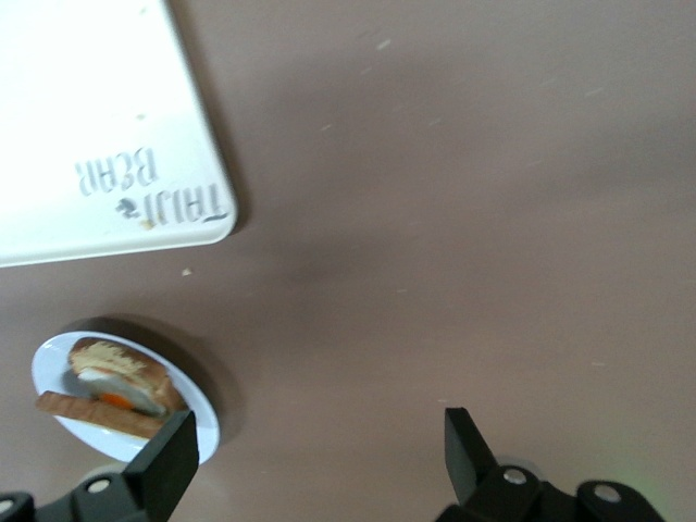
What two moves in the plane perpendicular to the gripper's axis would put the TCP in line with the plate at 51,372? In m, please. Left 0.320 m, then down 0.097 m.
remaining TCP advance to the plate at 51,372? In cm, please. Around 29.5 cm.
